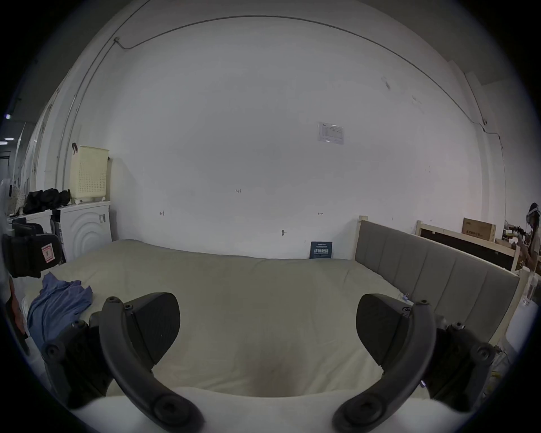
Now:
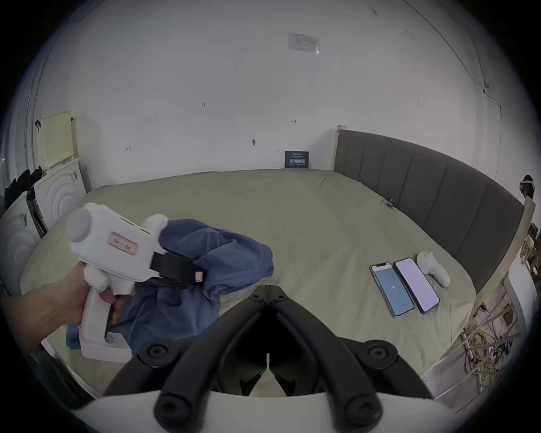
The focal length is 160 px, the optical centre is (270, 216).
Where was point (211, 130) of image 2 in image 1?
[245, 216]
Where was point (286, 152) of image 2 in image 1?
[312, 243]
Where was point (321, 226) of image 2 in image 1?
[346, 328]
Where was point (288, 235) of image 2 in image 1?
[319, 338]
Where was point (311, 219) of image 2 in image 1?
[338, 321]
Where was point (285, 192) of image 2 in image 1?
[313, 291]
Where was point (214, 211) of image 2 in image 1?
[252, 310]
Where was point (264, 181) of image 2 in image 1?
[293, 275]
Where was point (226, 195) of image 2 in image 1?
[260, 291]
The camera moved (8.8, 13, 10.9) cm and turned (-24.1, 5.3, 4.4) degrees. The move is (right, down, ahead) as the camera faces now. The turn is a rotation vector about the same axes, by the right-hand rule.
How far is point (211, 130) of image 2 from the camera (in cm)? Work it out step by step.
Same point in image 1: (245, 216)
Lens distortion: too large to triangulate
Depth by eye ≈ 92.0 cm
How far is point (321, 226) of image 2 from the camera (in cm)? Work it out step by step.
Same point in image 1: (346, 328)
Lens distortion: too large to triangulate
Depth by eye ≈ 47.1 cm
